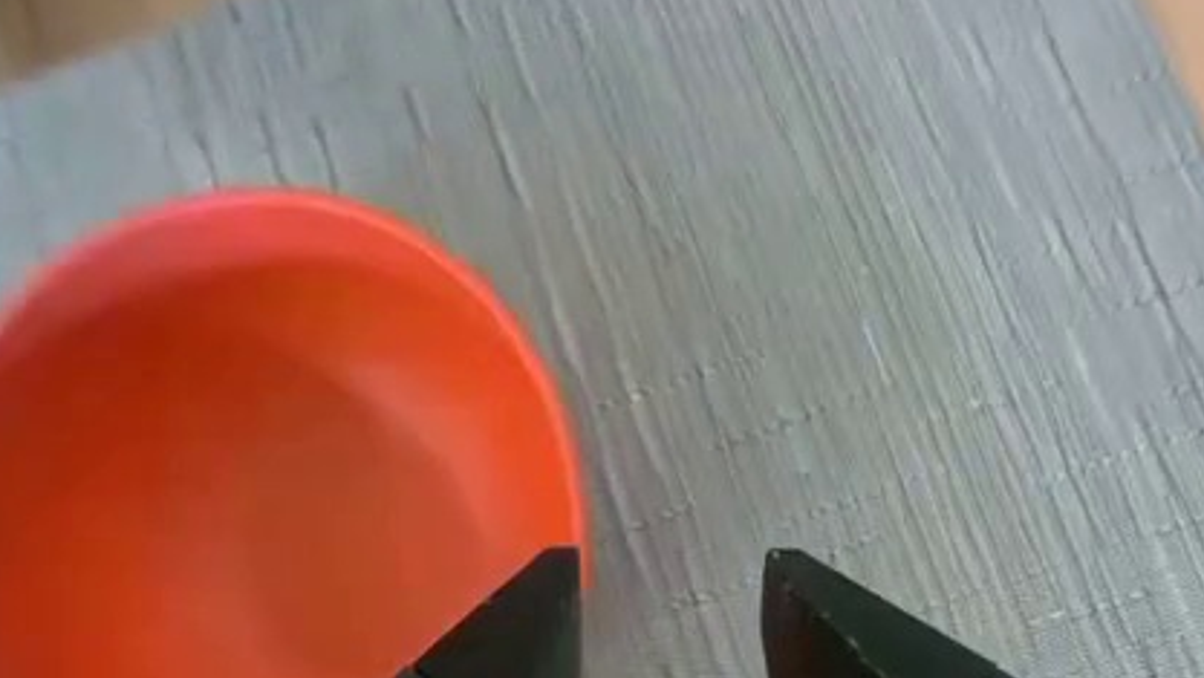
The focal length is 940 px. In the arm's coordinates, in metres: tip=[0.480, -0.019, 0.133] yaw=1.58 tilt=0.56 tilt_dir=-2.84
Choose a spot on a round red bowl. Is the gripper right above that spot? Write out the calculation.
Round red bowl: at (249, 468)
Where the gripper would land: (725, 596)
Error right in the picture ≈ -0.123 m
Error up in the picture ≈ 0.032 m
Picture right, in the arm's axes = (cos(yaw), sin(yaw)) = (cos(1.58), sin(1.58)) = (-0.009, 1.000)
Picture up, in the arm's axes = (-sin(yaw), cos(yaw)) = (-1.000, -0.009)
Move = error right × picture right + error up × picture up = -0.123 × (-0.009, 1.000) + 0.032 × (-1.000, -0.009) = (-0.031, -0.123) m
Target = tip + move = (0.480, -0.019) + (-0.031, -0.123) = (0.449, -0.142) m
Length of the move = √((-0.031)² + (-0.123)²) = 0.127 m
Lined up (within 0.02 m)? 0.127 ≥ 0.02, so no
